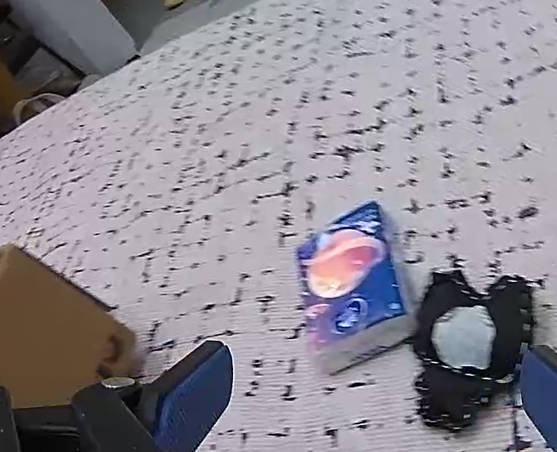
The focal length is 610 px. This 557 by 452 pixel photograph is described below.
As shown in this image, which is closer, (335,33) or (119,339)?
(119,339)

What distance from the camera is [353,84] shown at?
42.8cm

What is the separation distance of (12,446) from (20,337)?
0.777ft

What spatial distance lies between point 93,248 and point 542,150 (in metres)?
0.36

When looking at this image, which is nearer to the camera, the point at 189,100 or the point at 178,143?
the point at 178,143

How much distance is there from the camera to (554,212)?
271 mm

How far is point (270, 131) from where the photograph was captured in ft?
1.46

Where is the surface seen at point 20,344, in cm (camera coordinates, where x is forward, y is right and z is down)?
(28.9, -13.4, 6.0)

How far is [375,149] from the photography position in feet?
1.23

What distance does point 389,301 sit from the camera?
0.879 ft

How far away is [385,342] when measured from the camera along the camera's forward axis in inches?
10.73

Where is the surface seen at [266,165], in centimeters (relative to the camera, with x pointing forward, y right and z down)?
(42.2, -0.9, -4.2)

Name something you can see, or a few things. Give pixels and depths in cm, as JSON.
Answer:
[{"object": "box", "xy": [14, 322], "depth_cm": 29.0}, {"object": "blue tissue pack", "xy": [353, 289], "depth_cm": 28.4}]

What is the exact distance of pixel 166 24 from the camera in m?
2.16

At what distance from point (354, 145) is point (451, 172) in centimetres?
7.9

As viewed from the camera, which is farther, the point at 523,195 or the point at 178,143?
the point at 178,143

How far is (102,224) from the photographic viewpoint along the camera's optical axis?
1.677 feet

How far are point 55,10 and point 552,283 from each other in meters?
1.95
